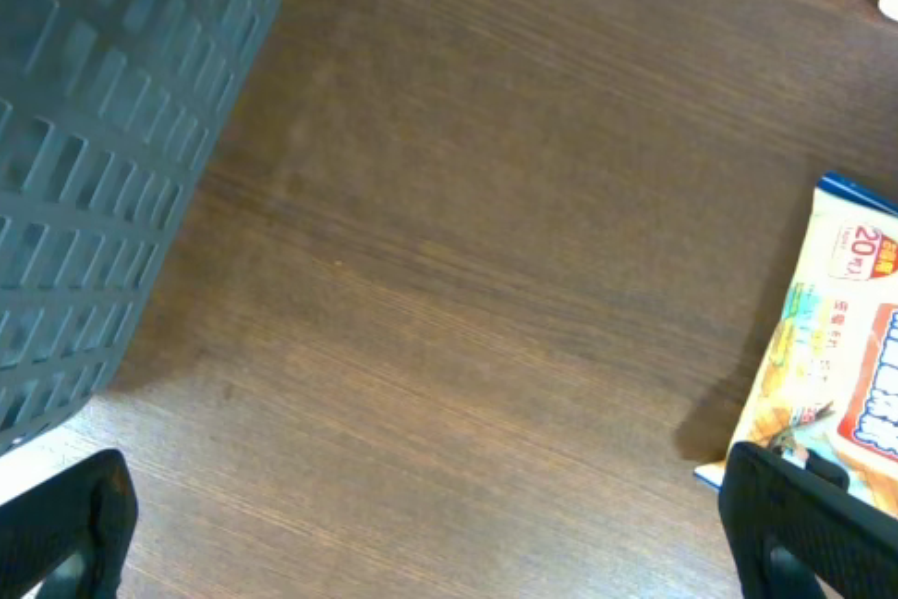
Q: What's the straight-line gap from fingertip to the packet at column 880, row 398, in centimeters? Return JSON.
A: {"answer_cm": 38.0}
